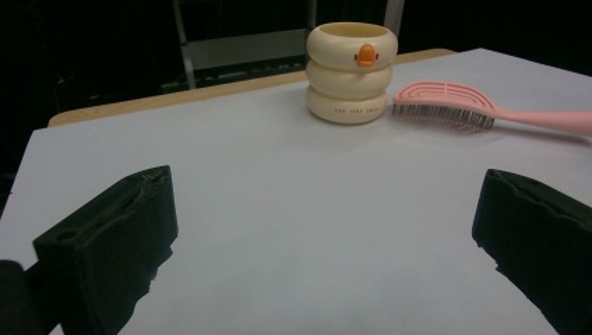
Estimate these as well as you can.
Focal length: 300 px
Prompt: Versus the brush at (448, 102), is the cup at (352, 48) further right or further left in the image?
Response: left

Prompt: Is the cup at (352, 48) too wide to fit in a gripper that opens to 200 mm? Return a boolean.
Response: False

